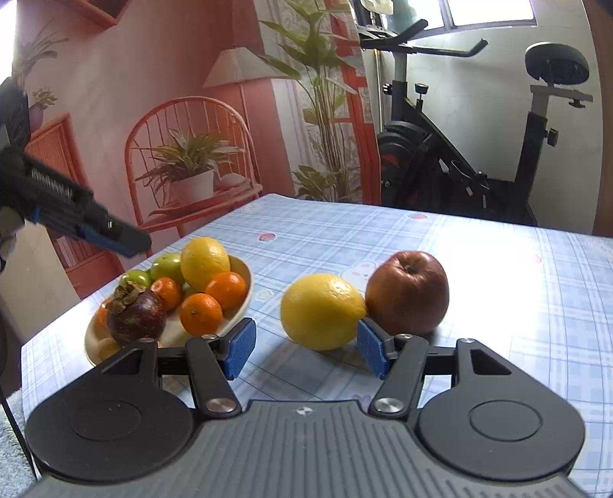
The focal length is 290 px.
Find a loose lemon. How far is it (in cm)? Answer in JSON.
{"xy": [322, 310], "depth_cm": 18.4}
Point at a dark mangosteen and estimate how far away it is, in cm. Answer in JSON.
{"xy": [136, 316], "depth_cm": 20.9}
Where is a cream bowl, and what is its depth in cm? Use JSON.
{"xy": [247, 276], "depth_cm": 27.7}
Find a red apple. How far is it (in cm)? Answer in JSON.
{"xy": [408, 293], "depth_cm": 17.4}
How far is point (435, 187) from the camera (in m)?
1.007
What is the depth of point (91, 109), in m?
0.586
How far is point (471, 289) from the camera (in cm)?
23.1
